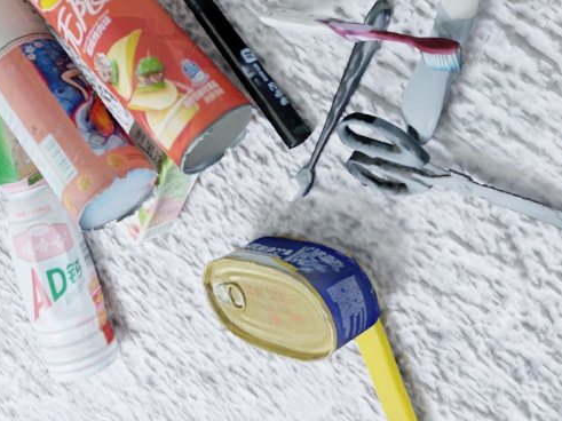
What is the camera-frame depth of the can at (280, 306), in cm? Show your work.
Edge pixels: (207, 299), (378, 299)
Real size across the line of sight ≈ 12.2 cm
Size in the image = 378 - 207 = 171 px
Focal length ≈ 1050 px
Depth = focal length · real size / size in the image = 1050 · 12.2 / 171 = 74.9 cm
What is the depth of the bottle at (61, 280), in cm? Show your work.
Edge pixels: (25, 182), (85, 377)
Real size across the line of sight ≈ 18.4 cm
Size in the image = √((85 - 25)² + (377 - 182)²) = 204 px
Depth = focal length · real size / size in the image = 1050 · 18.4 / 204 = 94.7 cm
